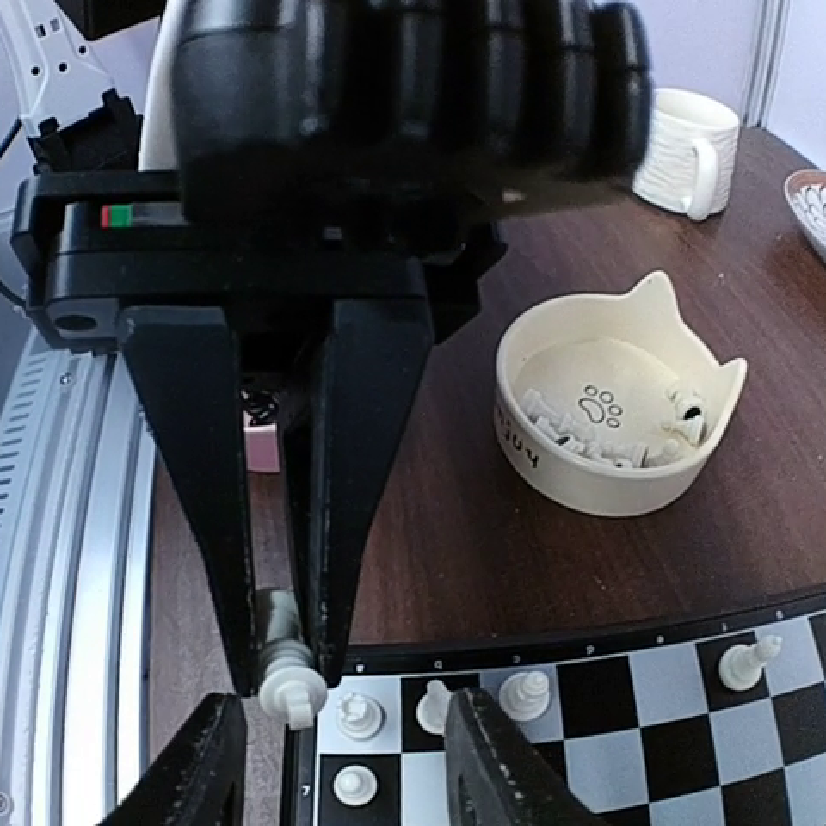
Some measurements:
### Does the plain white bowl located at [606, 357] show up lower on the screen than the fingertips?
No

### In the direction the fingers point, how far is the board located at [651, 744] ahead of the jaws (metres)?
0.049 m

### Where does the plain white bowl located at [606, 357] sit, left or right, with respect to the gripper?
Right

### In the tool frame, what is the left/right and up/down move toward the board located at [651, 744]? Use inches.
Right: 4.7 in, then down: 4.1 in

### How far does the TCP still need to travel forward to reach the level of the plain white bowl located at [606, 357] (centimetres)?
23.7 cm

